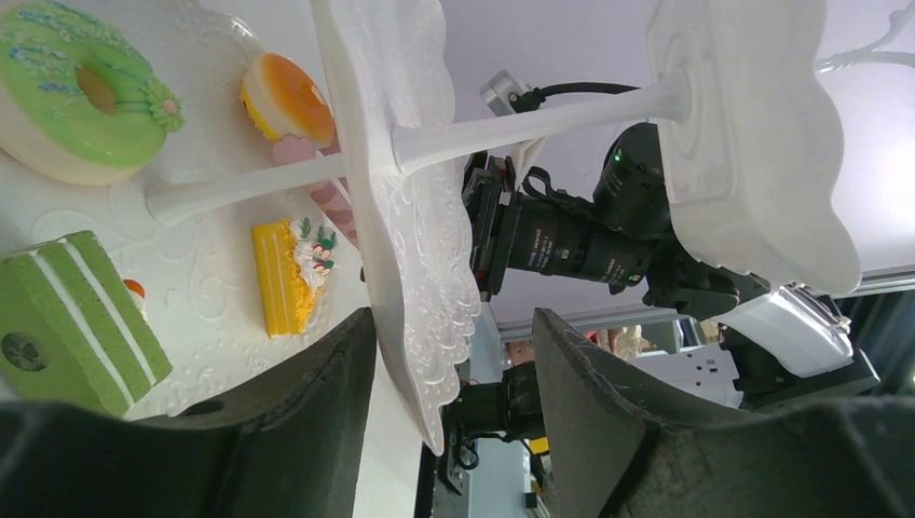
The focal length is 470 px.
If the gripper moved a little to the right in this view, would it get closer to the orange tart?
no

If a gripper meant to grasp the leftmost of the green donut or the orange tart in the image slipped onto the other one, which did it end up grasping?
the orange tart

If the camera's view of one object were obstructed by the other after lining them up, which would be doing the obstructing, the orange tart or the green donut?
the green donut

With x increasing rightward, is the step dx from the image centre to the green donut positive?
no

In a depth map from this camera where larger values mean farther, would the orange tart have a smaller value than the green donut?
no

